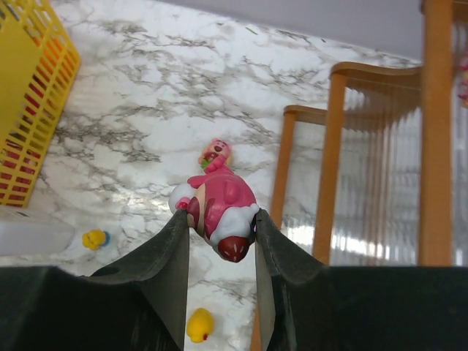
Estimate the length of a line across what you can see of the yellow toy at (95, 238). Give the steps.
Physical size ≈ 2.8 cm
Edge pixels: (92, 230), (99, 247)
Size in the image = √((99 − 92)² + (247 − 230)²) = 18 px
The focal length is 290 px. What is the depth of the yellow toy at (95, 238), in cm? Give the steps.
Distance from the camera = focal length × physical size / size in the image = 290 × 2.8 / 18 = 45.1 cm
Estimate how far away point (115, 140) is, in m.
0.527
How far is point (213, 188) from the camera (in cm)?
13.9
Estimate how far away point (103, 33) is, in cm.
57.9
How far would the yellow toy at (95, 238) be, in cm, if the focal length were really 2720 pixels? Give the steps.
Distance from the camera = focal length × physical size / size in the image = 2720 × 2.8 / 18 = 423.1 cm
